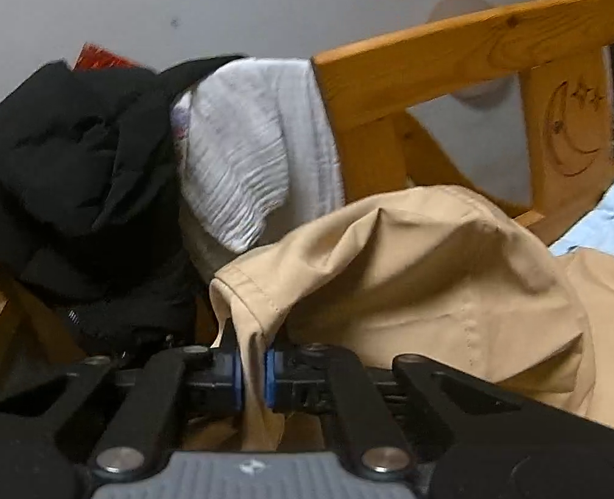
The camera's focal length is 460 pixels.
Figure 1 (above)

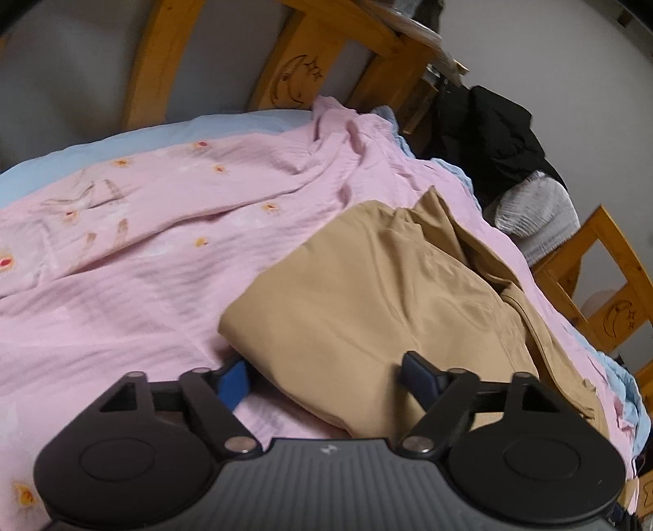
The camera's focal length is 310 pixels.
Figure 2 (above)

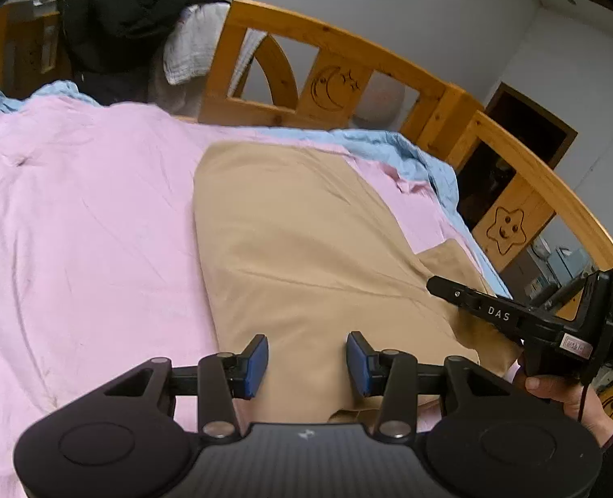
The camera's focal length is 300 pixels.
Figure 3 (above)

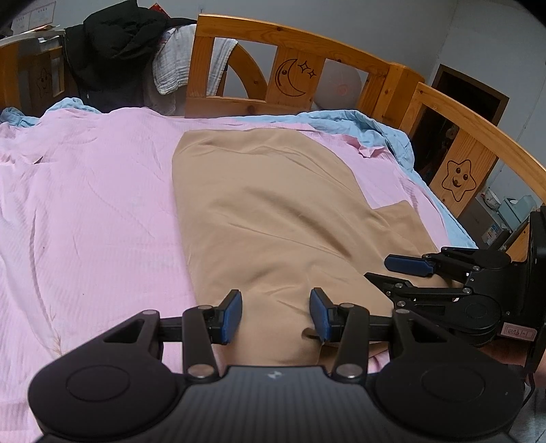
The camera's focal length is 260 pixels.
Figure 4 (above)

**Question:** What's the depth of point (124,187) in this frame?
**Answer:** It's roughly 0.288 meters from the lens.

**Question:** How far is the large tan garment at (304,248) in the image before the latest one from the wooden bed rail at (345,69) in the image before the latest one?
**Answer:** Close to 0.495 meters.

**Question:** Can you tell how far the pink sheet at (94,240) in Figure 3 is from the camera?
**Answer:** Somewhere near 0.244 meters.

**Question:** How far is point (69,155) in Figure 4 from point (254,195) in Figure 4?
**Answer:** 0.334 meters

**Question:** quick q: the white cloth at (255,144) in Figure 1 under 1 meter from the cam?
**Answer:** Yes.

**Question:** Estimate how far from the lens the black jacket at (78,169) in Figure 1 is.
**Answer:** I'd estimate 0.501 meters.

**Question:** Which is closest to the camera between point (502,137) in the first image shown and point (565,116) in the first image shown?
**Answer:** Point (565,116) in the first image shown is nearer.

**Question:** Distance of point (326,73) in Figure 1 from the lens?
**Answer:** It's roughly 0.295 meters from the lens.

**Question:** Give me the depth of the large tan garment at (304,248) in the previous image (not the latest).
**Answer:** I'd say 0.210 meters.

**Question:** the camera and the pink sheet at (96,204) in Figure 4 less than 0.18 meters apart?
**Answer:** No.

